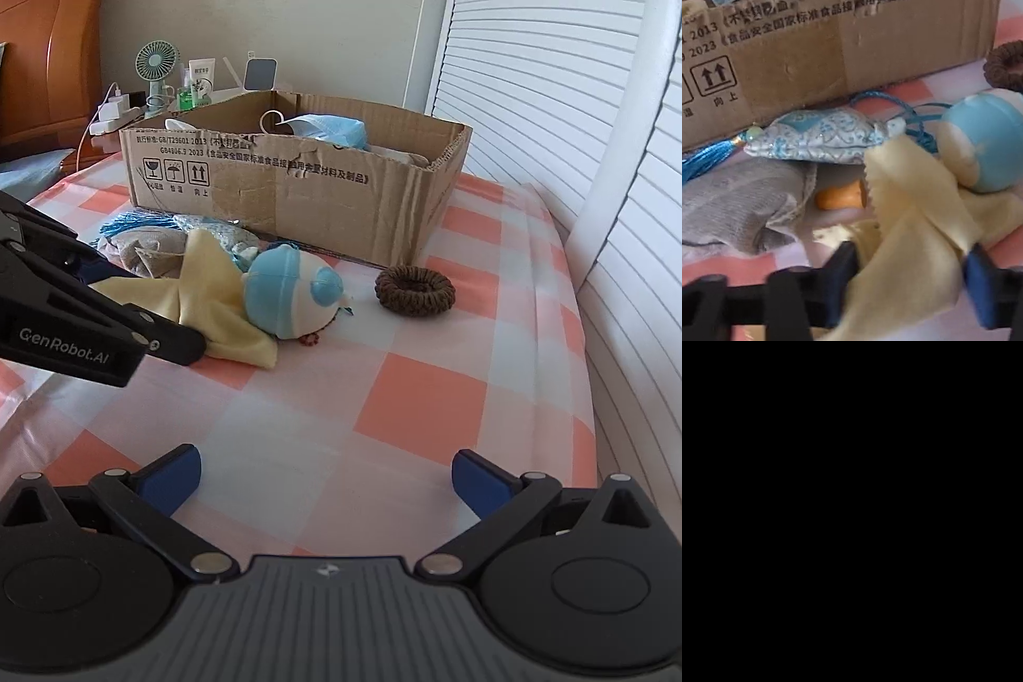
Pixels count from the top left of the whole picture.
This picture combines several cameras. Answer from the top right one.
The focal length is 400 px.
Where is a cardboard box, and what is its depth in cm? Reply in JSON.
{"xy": [820, 54], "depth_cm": 19.5}
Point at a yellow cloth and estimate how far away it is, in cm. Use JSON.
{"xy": [916, 225], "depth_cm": 13.8}
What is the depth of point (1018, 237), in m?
0.175
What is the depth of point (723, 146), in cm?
19.3
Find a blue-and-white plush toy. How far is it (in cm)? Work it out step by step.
Location: (985, 145)
Opposite edges: (983, 193), (997, 89)
Apparent span = sqrt((997 - 983)^2 + (193 - 89)^2) = 105 px
Actual span: about 4.6 cm
Distance from the camera = focal length * actual span / apparent span = 400 * 4.6 / 105 = 17.5 cm
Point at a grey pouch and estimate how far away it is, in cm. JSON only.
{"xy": [728, 203], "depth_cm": 15.5}
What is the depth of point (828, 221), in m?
0.177
